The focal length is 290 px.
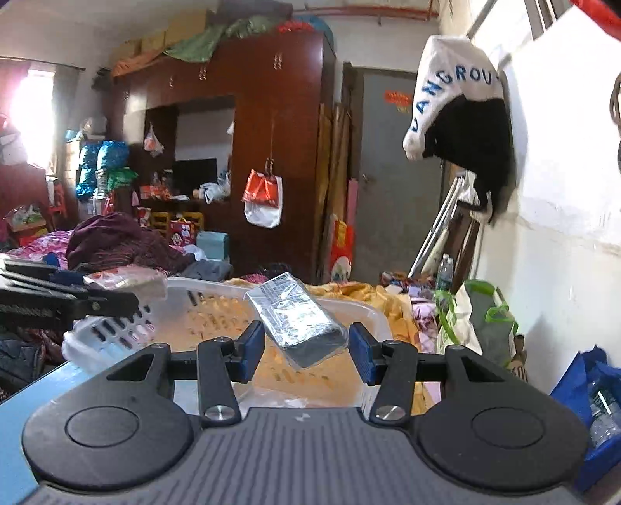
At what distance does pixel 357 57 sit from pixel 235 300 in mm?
2926

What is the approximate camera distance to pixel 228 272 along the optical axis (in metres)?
1.468

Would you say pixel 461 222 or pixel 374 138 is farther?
pixel 374 138

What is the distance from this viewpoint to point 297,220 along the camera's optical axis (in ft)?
7.777

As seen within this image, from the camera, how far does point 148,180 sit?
9.060ft

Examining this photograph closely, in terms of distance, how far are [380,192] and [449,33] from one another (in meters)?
1.633

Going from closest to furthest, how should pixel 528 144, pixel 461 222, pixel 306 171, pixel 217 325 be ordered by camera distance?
pixel 217 325 → pixel 528 144 → pixel 461 222 → pixel 306 171

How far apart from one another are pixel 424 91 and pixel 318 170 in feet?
4.697

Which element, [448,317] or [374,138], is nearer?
[448,317]

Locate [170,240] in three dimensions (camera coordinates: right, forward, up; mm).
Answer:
(-1249, 2433, 177)

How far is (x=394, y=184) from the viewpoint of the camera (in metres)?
2.406

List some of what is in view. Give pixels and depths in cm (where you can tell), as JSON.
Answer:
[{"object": "dark red wardrobe", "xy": [271, 117], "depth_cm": 219.8}, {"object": "grey door", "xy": [396, 175], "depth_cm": 237.9}, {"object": "silver-grey film-wrapped pack", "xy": [296, 320]}]

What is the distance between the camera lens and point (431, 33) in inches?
80.11

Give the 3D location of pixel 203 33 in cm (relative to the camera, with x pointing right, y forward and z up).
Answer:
(-102.4, 208.2, 224.4)

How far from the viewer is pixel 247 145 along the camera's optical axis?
2306mm

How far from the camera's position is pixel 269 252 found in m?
2.479

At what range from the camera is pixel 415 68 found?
2.194 metres

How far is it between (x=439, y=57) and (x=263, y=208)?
178.4 cm
